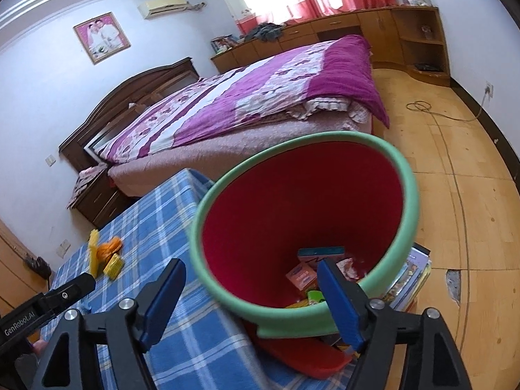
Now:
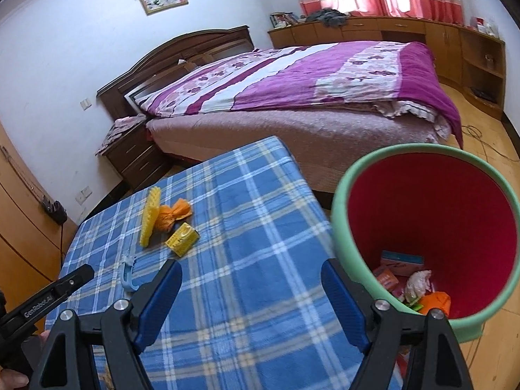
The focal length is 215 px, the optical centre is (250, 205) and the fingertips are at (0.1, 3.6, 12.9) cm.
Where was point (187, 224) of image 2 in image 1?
[116, 254]
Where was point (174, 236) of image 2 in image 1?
[108, 265]
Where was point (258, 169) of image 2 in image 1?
[167, 201]
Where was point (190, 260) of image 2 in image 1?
[118, 281]
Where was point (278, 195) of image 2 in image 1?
[174, 219]
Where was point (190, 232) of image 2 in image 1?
[116, 260]
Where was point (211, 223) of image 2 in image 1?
[132, 251]
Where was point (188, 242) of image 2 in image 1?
[116, 267]
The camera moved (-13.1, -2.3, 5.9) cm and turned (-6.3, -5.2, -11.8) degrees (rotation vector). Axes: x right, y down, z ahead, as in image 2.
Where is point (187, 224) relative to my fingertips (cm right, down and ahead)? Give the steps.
Match in image 1: (116, 254)
Lens distortion: too large to triangulate
Estimated depth ≈ 28.4 cm
Right of the camera ≈ -8.7 cm
Down from the camera ≈ 2.6 cm
Offset = (right, down, depth) − fingertips = (-8.7, 2.6, 28.4) − (0.1, 3.6, 12.9) = (-8.8, -1.0, 15.5) cm
If I closed now, would that point be between the fingertips? no
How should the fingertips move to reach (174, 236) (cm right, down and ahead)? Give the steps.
Match in image 1: (108, 265)
Lens distortion: too large to triangulate
Estimated depth ≈ 27.7 cm
Right of the camera ≈ -10.4 cm
Down from the camera ≈ 4.3 cm
Offset = (right, down, depth) − fingertips = (-10.4, 4.3, 27.7) − (0.1, 3.6, 12.9) = (-10.5, 0.7, 14.8) cm
If I closed now, would that point be between the fingertips? no
